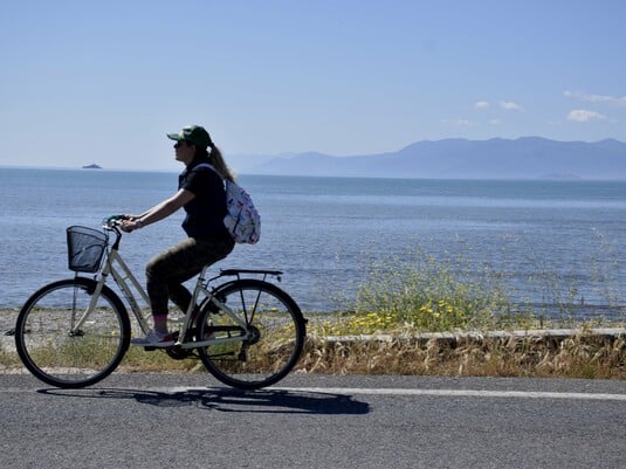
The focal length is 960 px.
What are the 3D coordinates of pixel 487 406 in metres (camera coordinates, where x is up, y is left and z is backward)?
(-1.16, -1.17, -6.44)

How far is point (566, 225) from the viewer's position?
72616 millimetres

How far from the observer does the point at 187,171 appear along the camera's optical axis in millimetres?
7174

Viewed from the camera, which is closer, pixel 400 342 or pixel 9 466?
pixel 9 466

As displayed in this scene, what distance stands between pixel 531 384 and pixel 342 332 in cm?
232

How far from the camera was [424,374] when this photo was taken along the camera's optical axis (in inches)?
305

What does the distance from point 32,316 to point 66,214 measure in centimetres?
6963

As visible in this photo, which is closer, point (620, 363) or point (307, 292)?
point (620, 363)

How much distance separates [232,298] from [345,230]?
51.0 m

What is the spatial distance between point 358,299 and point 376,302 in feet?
0.69

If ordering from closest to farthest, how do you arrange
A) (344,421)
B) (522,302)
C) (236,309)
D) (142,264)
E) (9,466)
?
(9,466)
(344,421)
(236,309)
(522,302)
(142,264)

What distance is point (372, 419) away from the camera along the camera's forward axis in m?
6.10

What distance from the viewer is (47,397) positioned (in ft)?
22.0

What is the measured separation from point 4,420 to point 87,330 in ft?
4.97

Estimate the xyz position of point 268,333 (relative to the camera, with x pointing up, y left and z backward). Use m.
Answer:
(-0.83, 0.37, -8.03)

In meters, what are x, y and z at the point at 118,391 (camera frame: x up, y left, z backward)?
(-1.13, 1.40, -6.92)

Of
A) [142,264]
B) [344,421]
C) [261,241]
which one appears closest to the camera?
[344,421]

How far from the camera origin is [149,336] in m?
7.29

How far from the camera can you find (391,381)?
7.29m

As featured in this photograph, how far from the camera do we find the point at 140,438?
5612mm

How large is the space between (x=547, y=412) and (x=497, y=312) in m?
5.12

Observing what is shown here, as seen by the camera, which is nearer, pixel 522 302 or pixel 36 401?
pixel 36 401

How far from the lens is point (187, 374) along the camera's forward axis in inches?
298
